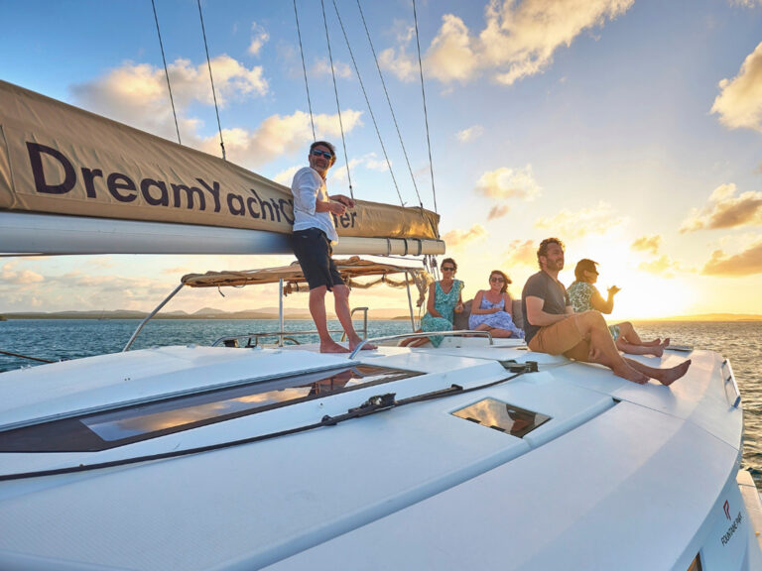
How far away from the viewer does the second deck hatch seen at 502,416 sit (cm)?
about 231.1 centimeters
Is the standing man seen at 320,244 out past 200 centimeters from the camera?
yes
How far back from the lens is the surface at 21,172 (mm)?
about 2489 millimeters
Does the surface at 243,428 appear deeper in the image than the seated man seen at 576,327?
no
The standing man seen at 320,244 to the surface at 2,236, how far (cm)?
about 190.4 centimeters
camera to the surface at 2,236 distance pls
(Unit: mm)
about 2501 millimeters
